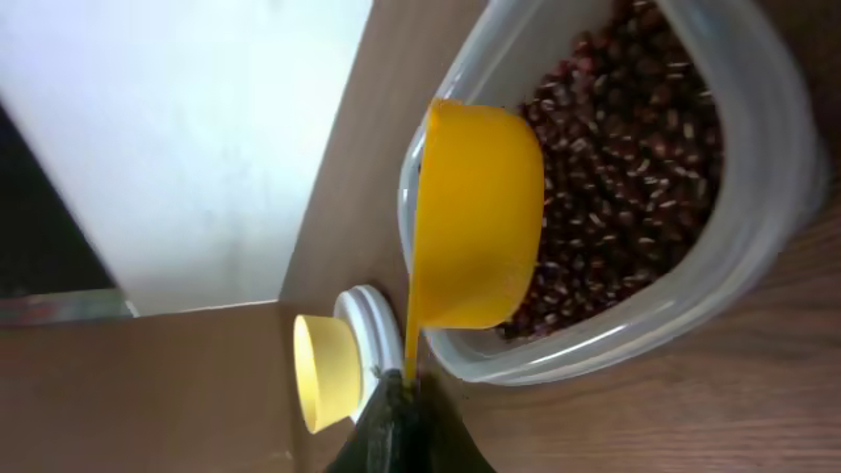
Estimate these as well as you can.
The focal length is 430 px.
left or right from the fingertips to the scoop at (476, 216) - Right.
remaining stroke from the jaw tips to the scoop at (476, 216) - 3.0 centimeters.
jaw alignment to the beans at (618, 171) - Right: 7.0 centimeters; up: 3.0 centimeters.
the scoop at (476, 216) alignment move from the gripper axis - Right: 1.5 centimeters; up: 3.0 centimeters.
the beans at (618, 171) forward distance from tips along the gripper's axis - 7.3 centimeters.
